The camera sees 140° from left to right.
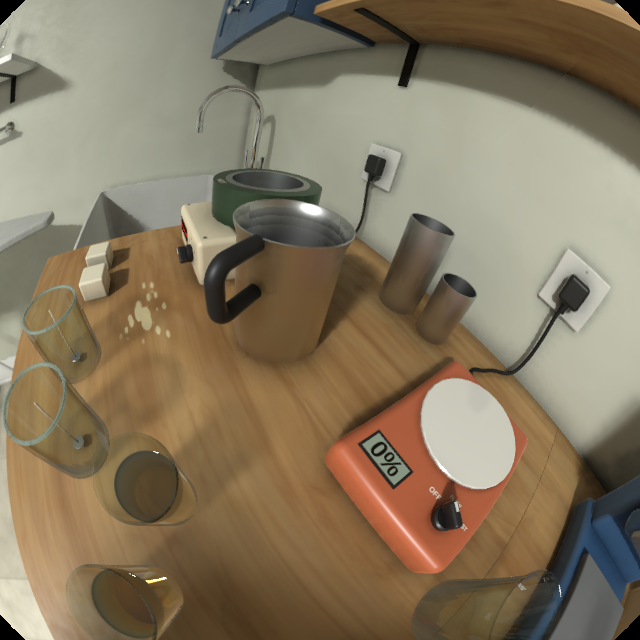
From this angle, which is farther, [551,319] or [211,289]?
[551,319]

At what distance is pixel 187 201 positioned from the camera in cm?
91.9

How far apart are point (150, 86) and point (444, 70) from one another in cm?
96.2

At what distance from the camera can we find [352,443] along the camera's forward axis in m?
0.179

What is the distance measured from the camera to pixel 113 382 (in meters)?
0.203

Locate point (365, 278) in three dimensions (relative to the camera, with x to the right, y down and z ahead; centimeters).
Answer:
(7.8, -7.1, 44.1)

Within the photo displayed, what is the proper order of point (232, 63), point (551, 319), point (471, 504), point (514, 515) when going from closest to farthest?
point (471, 504), point (514, 515), point (551, 319), point (232, 63)

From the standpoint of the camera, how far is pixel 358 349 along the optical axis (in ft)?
1.032

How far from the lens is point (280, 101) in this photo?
2.138 feet

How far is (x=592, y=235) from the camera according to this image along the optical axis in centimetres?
19.5

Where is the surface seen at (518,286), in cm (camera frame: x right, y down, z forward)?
(29.7, -5.0, 31.2)

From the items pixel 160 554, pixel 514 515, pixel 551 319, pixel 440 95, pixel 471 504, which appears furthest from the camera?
pixel 440 95

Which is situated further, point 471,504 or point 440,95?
point 440,95

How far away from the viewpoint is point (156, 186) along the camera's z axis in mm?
797

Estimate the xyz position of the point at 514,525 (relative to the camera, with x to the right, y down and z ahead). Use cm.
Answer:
(21.1, 22.3, 16.4)

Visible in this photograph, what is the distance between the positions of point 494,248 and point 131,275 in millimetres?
552

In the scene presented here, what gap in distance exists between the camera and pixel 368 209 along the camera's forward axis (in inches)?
20.49

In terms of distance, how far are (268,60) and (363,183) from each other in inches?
26.23

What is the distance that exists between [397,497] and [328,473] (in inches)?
2.65

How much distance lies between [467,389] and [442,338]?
0.119 m

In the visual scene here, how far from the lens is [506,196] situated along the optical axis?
28.6cm

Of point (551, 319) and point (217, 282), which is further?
point (551, 319)

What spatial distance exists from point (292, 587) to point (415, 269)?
1.220 ft
